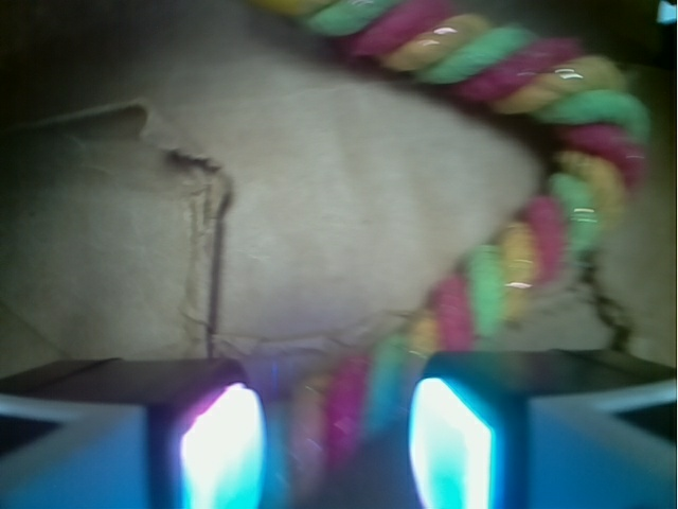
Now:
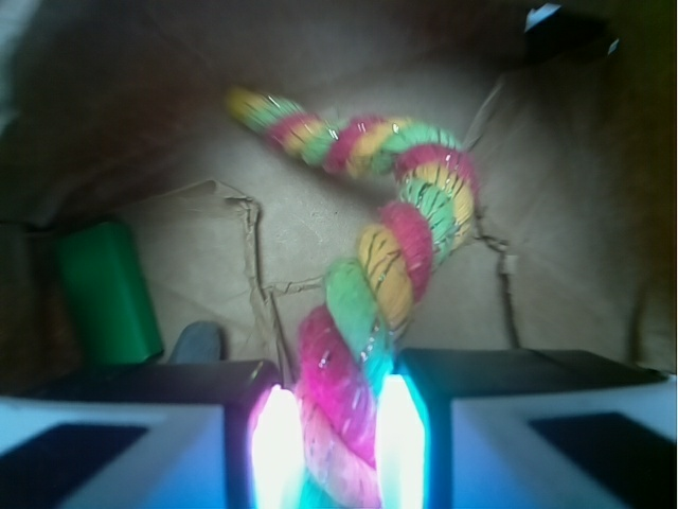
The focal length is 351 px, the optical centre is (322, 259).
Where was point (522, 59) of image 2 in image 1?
[655, 54]
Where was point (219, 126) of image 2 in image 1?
[181, 26]
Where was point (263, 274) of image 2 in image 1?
[216, 316]
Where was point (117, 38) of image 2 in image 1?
out of view
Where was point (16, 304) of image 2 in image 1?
out of view
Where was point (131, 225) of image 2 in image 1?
out of view
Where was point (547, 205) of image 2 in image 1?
[674, 265]
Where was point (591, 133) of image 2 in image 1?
out of view
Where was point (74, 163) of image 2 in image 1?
out of view
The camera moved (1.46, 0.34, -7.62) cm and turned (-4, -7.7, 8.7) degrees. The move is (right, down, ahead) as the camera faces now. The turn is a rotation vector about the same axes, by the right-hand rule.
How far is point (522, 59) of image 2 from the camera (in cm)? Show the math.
In image 1: (655, 54)
Lens distortion: too large to triangulate
Depth ≈ 15.1 cm
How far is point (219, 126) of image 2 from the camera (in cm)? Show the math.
In image 1: (181, 26)
Lens distortion: too large to triangulate
Depth ≈ 15.7 cm
